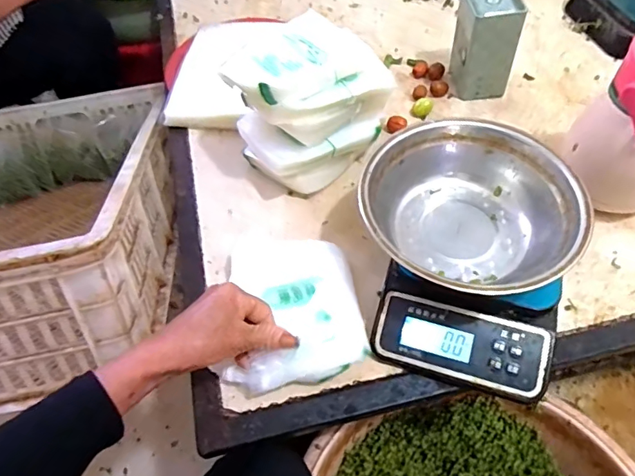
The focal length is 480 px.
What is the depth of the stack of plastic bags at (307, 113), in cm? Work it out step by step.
Edge pixels: (245, 158), (366, 43)
Actual size ≈ 19.3 cm
Size in pixels = √((366 - 245)² + (158 - 43)²) = 167 px
Depth = focal length · actual size / size in pixels = 480 · 19.3 / 167 = 55.5 cm
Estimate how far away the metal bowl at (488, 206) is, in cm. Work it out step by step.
Edge pixels: (358, 206), (592, 206)
Actual size ≈ 21.8 cm
Size in pixels = 592 - 358 = 234 px
Depth = focal length · actual size / size in pixels = 480 · 21.8 / 234 = 44.7 cm
